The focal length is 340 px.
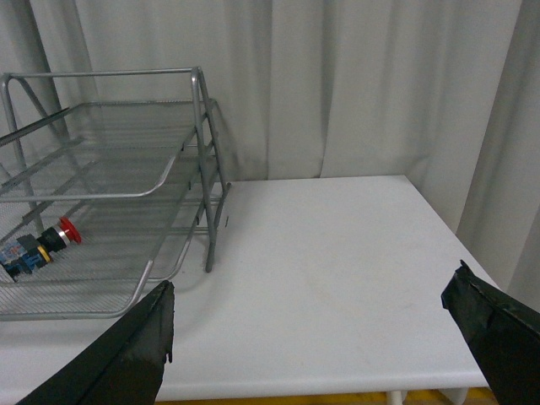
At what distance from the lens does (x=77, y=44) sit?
60.6 cm

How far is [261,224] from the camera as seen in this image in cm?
61.9

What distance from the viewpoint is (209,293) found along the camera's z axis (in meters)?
0.475

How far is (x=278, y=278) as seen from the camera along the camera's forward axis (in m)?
0.500

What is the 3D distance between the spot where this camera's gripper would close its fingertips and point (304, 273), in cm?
41.7

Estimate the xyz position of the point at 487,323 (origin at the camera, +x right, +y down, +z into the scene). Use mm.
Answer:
(54, 29, 83)

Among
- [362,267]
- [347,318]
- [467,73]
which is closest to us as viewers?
[347,318]

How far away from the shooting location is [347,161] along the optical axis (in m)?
0.745

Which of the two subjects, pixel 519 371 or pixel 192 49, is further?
pixel 192 49

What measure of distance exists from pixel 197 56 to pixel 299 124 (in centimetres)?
23.5

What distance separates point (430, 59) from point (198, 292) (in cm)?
59.7

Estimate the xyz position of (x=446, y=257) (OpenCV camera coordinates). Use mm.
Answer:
(280, 81, 531)

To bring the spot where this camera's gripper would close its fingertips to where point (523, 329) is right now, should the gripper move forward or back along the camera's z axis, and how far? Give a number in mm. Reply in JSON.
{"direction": "back", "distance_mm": 28}

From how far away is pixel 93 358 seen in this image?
0.069 meters

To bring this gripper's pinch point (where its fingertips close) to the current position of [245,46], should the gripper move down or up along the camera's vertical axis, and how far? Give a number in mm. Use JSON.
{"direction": "up", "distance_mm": 319}

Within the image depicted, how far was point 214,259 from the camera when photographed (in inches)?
21.12

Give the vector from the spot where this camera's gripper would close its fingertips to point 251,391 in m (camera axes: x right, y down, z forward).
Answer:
(-0.028, 0.175, 0.257)

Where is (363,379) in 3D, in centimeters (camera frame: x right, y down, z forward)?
(10.0, 18.7, 36.0)

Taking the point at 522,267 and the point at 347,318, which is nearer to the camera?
the point at 347,318

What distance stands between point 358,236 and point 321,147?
0.233 m

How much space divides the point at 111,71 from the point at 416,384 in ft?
2.274

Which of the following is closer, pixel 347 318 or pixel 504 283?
pixel 347 318

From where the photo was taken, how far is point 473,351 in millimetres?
89

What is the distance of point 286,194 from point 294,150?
9.8cm

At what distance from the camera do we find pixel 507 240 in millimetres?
729

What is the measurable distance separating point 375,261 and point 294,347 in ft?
0.673

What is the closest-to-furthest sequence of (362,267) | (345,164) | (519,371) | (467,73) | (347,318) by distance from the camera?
1. (519,371)
2. (347,318)
3. (362,267)
4. (467,73)
5. (345,164)
